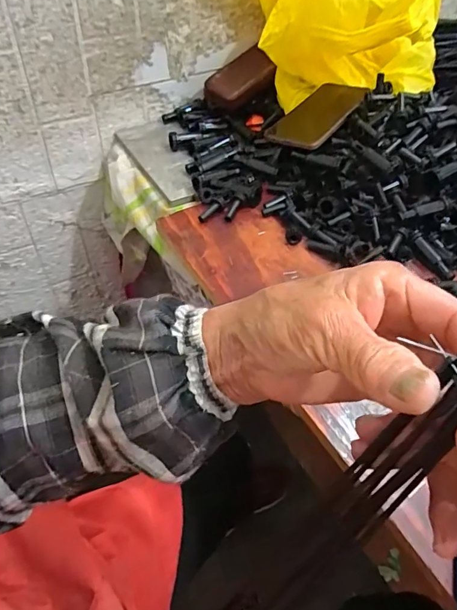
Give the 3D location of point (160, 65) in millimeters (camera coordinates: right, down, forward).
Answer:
(-95, -343, 681)

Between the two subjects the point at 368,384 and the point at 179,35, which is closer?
the point at 368,384

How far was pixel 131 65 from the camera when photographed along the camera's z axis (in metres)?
0.66

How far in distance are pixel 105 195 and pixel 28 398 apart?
1.881 feet

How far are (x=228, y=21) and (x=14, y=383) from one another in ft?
2.06

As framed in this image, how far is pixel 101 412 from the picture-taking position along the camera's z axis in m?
0.24

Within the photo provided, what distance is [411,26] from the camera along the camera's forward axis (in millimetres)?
442

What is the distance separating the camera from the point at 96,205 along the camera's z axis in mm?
787

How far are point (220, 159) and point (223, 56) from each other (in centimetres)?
19.9

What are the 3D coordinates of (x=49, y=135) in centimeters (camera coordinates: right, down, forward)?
(-25.0, -23.9, 67.6)

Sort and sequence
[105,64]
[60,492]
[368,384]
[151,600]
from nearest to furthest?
[368,384]
[60,492]
[151,600]
[105,64]

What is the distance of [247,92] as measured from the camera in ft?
2.27

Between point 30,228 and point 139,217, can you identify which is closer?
point 139,217

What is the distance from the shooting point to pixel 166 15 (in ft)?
2.09

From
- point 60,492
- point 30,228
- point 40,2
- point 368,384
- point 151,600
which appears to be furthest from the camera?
point 30,228

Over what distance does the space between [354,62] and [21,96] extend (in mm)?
463

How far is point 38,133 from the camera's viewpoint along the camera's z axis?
26.29 inches

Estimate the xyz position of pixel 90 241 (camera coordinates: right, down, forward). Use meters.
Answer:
(-0.238, -0.111, 0.831)

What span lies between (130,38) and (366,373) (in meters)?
0.62

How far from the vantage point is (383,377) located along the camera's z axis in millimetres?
179

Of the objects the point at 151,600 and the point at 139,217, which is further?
the point at 139,217

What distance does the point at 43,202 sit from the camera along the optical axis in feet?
2.42

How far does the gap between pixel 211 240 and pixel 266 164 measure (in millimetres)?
158
